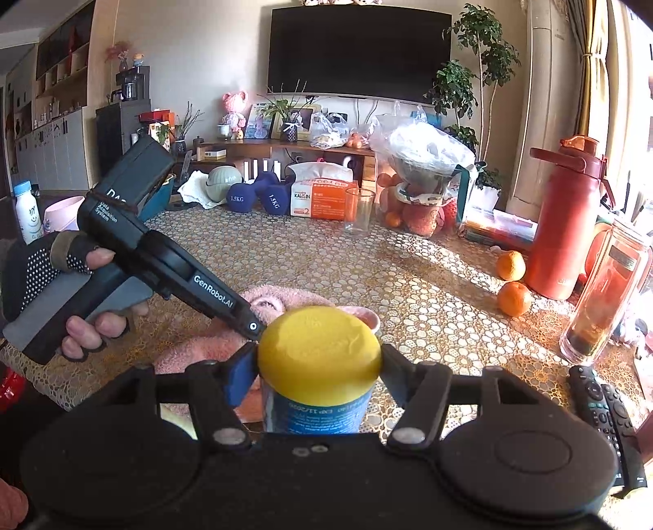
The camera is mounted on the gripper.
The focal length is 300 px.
Let me know whether the orange box at (316, 197) exceeds 5 cm in width. Write 1 for yes and 0 for no.
1

Who's farther from the camera here, the red flask at (572, 194) or the round yellow container at (318, 356)?
The more distant is the red flask.

What's the distance from my viewpoint to the orange box at (316, 197)?
Close to 57.7 cm.

